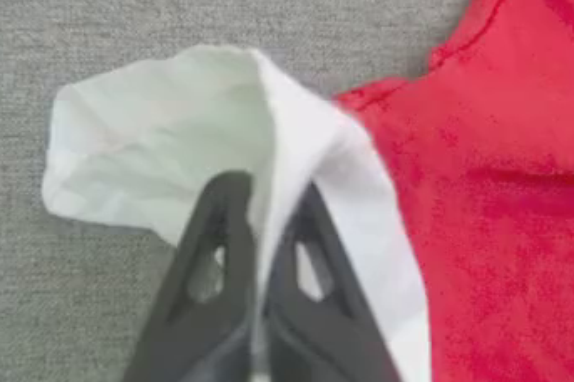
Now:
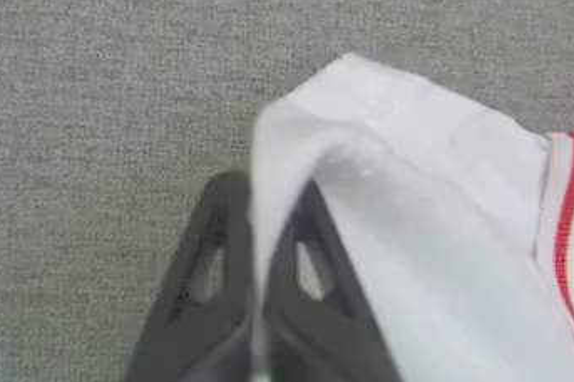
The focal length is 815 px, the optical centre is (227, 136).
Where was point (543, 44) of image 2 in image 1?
out of view
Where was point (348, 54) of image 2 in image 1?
out of view
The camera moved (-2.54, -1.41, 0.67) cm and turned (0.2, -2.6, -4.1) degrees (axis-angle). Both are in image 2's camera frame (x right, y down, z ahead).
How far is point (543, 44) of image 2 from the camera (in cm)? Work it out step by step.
Same point in image 1: out of view, so can't triangulate
Depth by eye: about 19.7 cm
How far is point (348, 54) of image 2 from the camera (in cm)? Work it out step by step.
Same point in image 1: out of view, so can't triangulate
Depth by eye: about 18.2 cm
